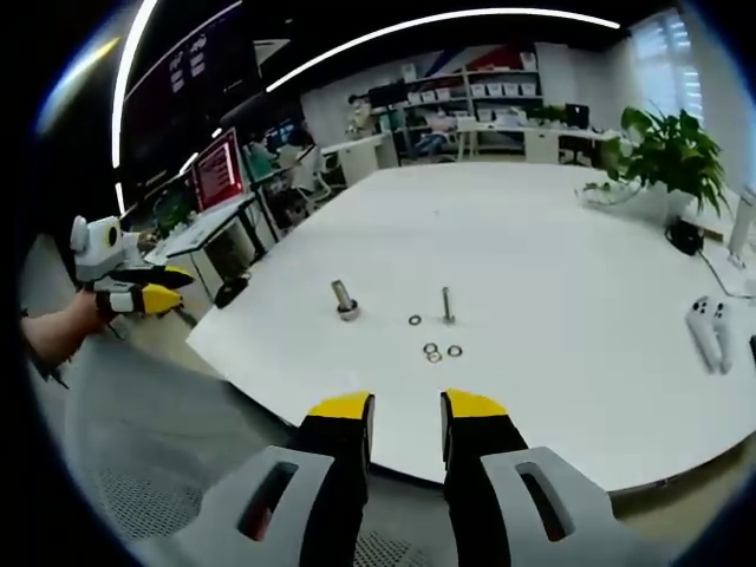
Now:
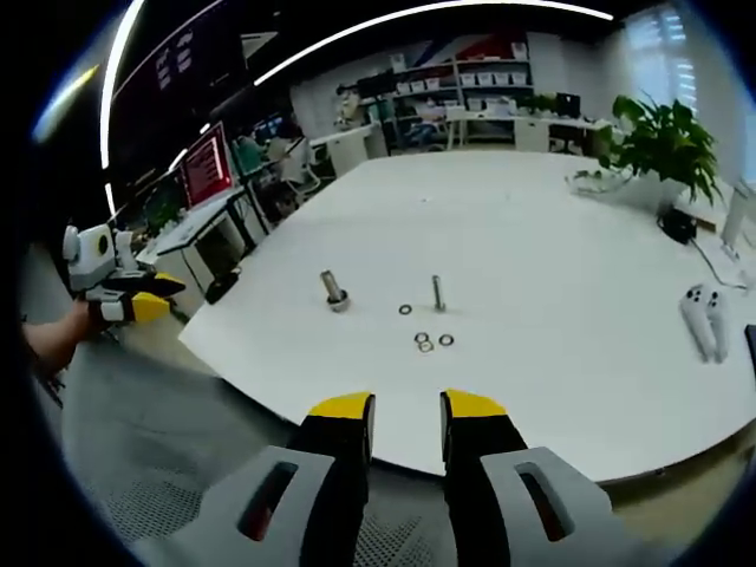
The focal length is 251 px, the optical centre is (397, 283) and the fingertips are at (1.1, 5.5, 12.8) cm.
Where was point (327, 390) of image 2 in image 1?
[330, 392]
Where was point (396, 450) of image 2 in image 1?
[399, 459]
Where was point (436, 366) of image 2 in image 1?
[444, 376]
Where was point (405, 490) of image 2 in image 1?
[408, 499]
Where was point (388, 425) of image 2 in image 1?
[391, 434]
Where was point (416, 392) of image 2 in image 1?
[421, 401]
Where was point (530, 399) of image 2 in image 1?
[535, 408]
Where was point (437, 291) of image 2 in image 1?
[447, 302]
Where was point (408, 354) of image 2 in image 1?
[416, 365]
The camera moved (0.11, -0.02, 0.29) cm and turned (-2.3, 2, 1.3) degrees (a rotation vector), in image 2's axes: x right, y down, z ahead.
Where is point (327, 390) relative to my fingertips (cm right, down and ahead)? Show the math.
In image 1: (330, 392)
Lens distortion: small
Corrected for the turn = (330, 392) rotated by (2.3, -2, -1.3) degrees = (324, 383)
Shift in y = 383 - 390 = -7 px, too small to triangulate
Estimated depth ≈ 28.9 cm
Right of the camera ≈ -8.8 cm
Down from the camera ≈ 13.5 cm
Offset = (right, down, depth) - fingertips = (-8.8, 13.5, 28.9) - (1.1, 5.5, 12.8) = (-9.9, 8.0, 16.1) cm
Between the fingers? no
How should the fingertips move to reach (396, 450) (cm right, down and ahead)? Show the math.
In image 1: (399, 459)
Lens distortion: too large to triangulate
Estimated depth ≈ 21.8 cm
Right of the camera ≈ -0.1 cm
Down from the camera ≈ 17.3 cm
Offset = (right, down, depth) - fingertips = (-0.1, 17.3, 21.8) - (1.1, 5.5, 12.8) = (-1.2, 11.8, 9.0) cm
Between the fingers? no
